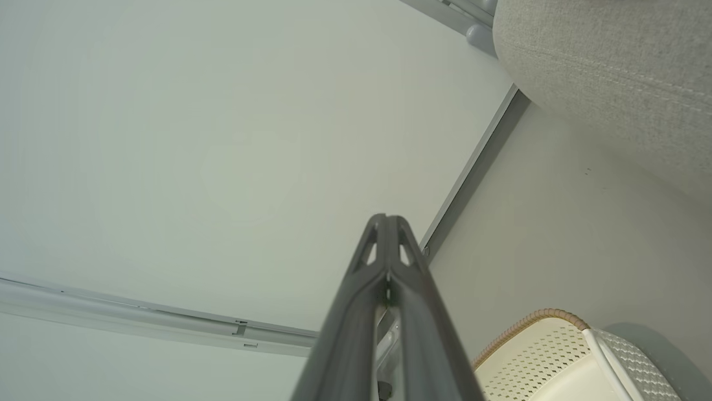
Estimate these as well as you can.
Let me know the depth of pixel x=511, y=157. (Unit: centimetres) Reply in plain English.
In this image, the depth of pixel x=511, y=157 is roughly 74 cm.

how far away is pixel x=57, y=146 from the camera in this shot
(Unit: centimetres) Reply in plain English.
Pixel x=57, y=146 appears at a camera distance of 68 cm.

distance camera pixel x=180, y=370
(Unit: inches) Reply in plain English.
Along the camera's viewing axis, pixel x=180, y=370 is 31 in out.

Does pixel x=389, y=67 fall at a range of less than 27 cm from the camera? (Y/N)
N

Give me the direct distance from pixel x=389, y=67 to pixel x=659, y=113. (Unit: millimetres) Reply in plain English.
The distance separating pixel x=389, y=67 and pixel x=659, y=113 is roughly 549 mm.

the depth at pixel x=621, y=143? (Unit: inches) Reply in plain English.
The camera is separated from pixel x=621, y=143 by 9 in.

